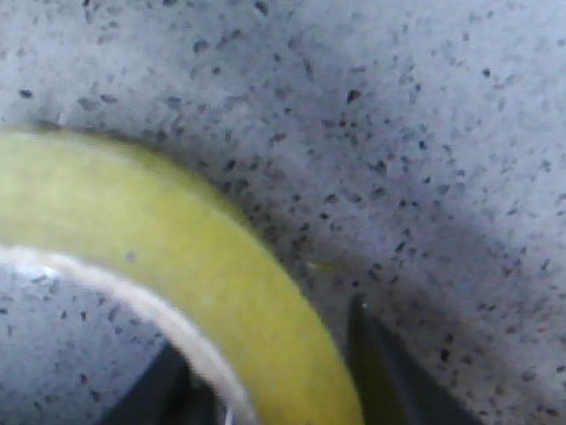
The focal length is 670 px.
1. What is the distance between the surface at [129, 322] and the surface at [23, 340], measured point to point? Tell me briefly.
21mm or so.
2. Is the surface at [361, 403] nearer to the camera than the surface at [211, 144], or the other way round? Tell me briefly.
The surface at [361, 403], by the look of it.
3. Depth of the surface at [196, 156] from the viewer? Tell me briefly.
138mm or so.
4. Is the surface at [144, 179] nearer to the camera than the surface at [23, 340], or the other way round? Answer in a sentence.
The surface at [144, 179] is nearer the lens.
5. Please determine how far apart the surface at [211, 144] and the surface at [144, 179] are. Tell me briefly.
About 49mm apart.
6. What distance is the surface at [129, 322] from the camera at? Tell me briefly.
Roughly 140mm.
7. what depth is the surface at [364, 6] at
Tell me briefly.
139mm or so.
